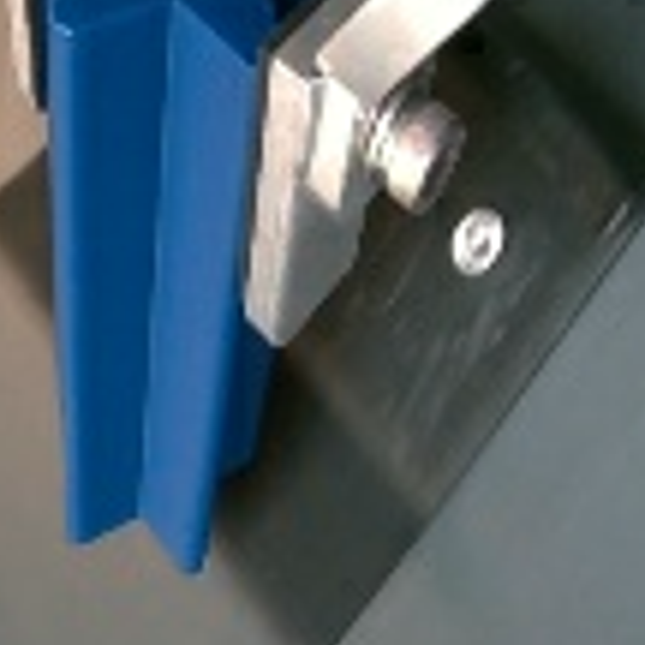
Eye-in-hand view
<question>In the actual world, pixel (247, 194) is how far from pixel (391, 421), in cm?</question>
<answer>10.8 centimetres.</answer>
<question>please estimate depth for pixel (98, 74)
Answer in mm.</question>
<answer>119 millimetres.</answer>
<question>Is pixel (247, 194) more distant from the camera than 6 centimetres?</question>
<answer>Yep.</answer>
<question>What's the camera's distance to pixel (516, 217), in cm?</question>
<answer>20.9 centimetres.</answer>
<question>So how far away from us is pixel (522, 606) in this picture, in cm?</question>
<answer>22.6 centimetres.</answer>
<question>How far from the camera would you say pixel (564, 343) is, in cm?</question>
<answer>21.6 centimetres.</answer>
